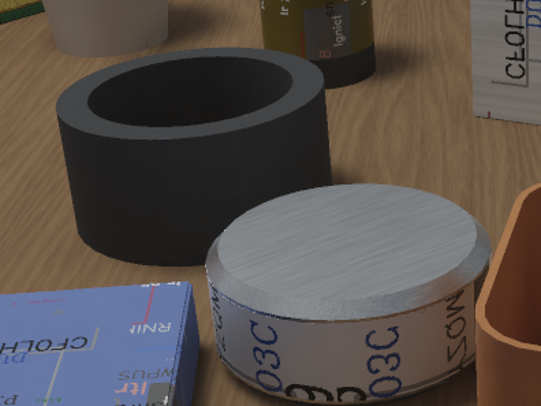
pixel (530, 219) distance from lens: 34.3 centimetres
farther from lens, pixel (268, 323) or pixel (235, 62): pixel (235, 62)
pixel (388, 402) distance to camera: 35.3 centimetres
far object pixel (489, 320) vs pixel (123, 352): pixel (123, 352)
camera range to pixel (461, 283): 34.9 centimetres
3D distance between pixel (123, 352) and pixel (388, 402): 7.5 centimetres
est. distance pixel (235, 62) to pixel (461, 283): 18.4 centimetres
Euclidean pixel (268, 323)–pixel (489, 320): 7.4 centimetres
